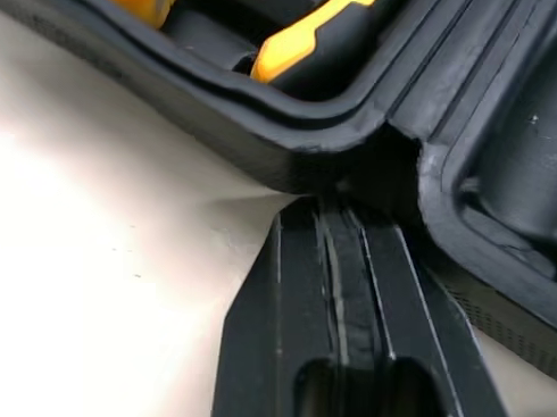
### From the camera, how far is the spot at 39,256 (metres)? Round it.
0.11 metres

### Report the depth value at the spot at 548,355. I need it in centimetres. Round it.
7 centimetres

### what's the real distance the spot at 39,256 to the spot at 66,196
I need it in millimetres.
15 millimetres

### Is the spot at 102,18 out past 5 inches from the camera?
no

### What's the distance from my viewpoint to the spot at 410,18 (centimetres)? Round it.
8 centimetres

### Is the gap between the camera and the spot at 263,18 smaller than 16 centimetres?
yes

